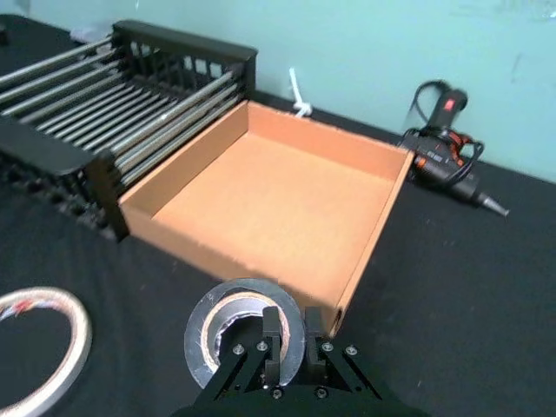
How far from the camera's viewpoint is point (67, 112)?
42.5 cm

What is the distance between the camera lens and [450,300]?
0.272 m

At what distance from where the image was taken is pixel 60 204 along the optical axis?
326mm

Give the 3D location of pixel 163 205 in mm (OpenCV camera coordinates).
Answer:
(-114, -8, 334)

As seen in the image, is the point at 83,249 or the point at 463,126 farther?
the point at 463,126

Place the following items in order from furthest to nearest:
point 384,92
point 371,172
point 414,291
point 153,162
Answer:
point 384,92
point 371,172
point 153,162
point 414,291

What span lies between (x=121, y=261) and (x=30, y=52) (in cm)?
53.0

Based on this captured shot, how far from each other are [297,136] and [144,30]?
237 mm

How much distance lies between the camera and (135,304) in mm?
260

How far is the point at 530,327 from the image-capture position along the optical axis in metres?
0.257

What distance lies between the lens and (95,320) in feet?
0.819

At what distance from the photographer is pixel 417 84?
0.406 metres

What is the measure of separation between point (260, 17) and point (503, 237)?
0.391m

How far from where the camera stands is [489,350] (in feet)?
0.800

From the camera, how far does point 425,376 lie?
0.229 meters

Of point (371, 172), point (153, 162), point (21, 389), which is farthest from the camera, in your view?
point (371, 172)

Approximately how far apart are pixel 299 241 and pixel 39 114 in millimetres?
340

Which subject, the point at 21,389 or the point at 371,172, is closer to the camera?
the point at 21,389

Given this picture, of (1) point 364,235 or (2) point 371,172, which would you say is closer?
(1) point 364,235

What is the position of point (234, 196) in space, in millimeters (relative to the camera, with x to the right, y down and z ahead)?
(-47, -17, 348)

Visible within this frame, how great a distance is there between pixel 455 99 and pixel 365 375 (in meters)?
0.341

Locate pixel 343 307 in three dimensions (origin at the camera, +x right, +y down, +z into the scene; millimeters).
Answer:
(41, 61, 220)

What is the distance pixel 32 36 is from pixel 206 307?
28.87 inches
